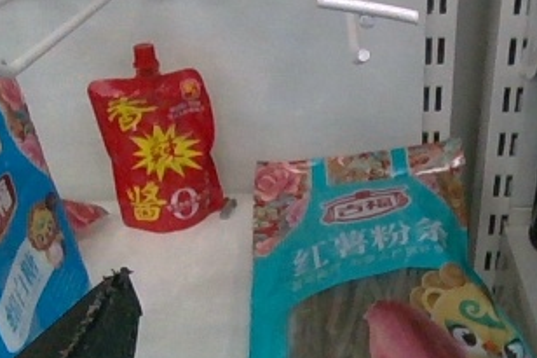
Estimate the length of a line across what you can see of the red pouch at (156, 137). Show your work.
Physical span ~ 9.4 cm
Opposite edges: (107, 151), (213, 122)
Span in pixels = sqrt((213 - 107)**2 + (151 - 122)**2) = 110 px
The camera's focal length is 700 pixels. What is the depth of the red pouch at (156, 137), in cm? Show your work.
Distance from the camera = focal length * physical span / span in pixels = 700 * 9.4 / 110 = 59.8 cm
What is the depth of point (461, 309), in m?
0.490
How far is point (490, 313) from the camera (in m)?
0.493
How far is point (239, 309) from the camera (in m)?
0.554
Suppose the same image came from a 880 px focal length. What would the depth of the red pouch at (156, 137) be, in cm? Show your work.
Distance from the camera = focal length * physical span / span in pixels = 880 * 9.4 / 110 = 75.2 cm
